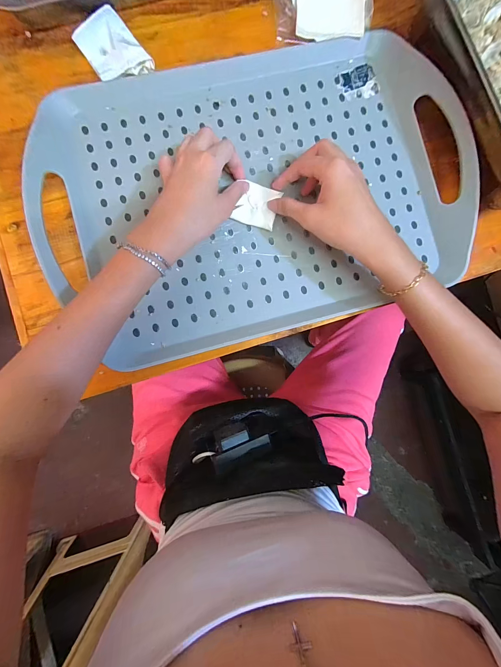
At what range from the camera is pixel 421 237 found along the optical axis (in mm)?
324

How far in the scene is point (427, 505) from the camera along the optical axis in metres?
1.045

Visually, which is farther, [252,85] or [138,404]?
[138,404]

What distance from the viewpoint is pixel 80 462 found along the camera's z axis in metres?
0.983

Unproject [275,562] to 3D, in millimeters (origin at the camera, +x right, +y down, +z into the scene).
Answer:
(19, 168, 207)

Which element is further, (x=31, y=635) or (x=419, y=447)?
(x=419, y=447)

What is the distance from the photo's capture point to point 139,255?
0.224m

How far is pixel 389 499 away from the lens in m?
1.050

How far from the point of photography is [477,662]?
0.147 metres

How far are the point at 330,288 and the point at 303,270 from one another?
0.119ft

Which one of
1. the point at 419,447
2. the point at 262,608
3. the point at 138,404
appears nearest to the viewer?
the point at 262,608

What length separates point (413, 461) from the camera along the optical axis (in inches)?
42.49

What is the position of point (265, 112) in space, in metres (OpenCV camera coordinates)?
(0.017, -0.255, 0.321)

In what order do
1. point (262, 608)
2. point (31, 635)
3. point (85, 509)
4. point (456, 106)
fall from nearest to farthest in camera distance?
1. point (262, 608)
2. point (456, 106)
3. point (31, 635)
4. point (85, 509)

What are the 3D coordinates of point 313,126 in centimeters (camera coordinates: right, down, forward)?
(7.3, -24.1, 32.4)

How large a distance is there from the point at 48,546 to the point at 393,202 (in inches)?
51.56

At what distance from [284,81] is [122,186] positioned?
0.730 feet

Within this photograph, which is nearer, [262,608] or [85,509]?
[262,608]

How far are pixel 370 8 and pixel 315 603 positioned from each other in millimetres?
558

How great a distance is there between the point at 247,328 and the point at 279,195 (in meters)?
0.154

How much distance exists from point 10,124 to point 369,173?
0.406 metres

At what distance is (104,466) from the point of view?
3.322 ft

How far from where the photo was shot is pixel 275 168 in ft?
1.046
